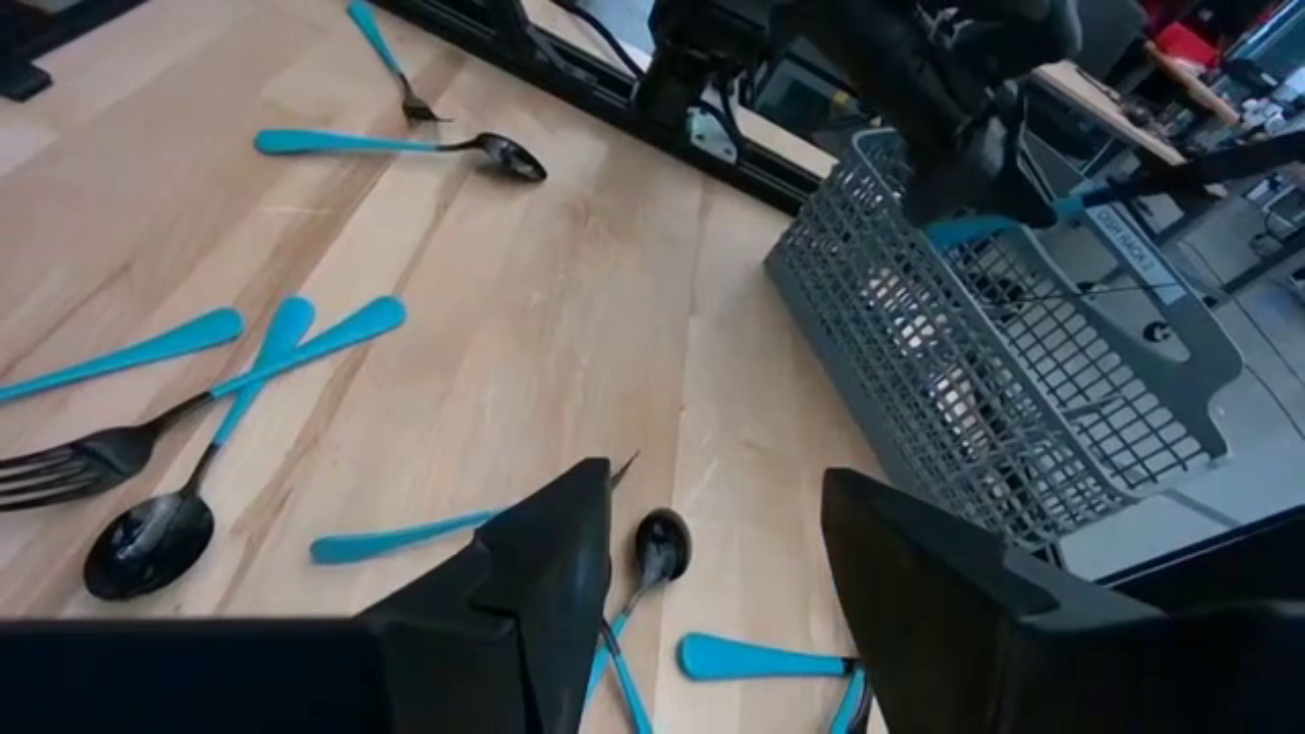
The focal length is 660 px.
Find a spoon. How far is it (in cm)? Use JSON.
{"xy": [278, 141], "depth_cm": 41.0}
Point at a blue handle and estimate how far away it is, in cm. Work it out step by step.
Location: (382, 315)
Edge pixels: (219, 397), (403, 304)
Size in pixels = sqrt((403 - 219)**2 + (397 - 304)**2) = 206 px
Actual size ~ 10.7 cm
Distance = focal length * actual size / size in pixels = 660 * 10.7 / 206 = 34.3 cm
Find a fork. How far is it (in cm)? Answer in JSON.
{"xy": [70, 472], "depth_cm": 25.7}
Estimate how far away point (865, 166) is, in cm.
49.3
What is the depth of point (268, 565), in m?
0.27
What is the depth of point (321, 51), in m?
0.49
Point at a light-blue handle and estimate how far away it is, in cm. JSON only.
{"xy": [219, 325], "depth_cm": 32.4}
